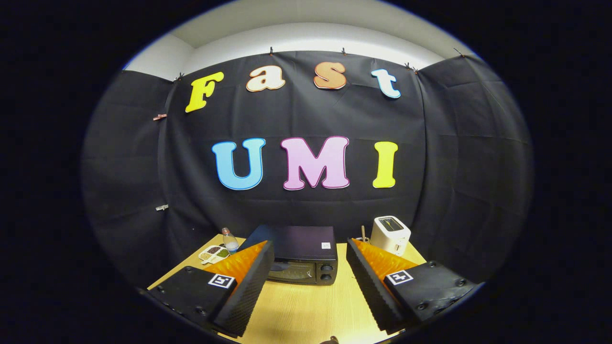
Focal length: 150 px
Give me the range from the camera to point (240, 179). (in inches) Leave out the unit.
32.4
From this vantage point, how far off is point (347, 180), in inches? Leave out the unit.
32.3
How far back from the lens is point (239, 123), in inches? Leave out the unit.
29.9
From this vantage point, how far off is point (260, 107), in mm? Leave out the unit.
745
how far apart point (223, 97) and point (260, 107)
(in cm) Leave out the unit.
28.5
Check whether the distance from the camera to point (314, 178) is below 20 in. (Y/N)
N
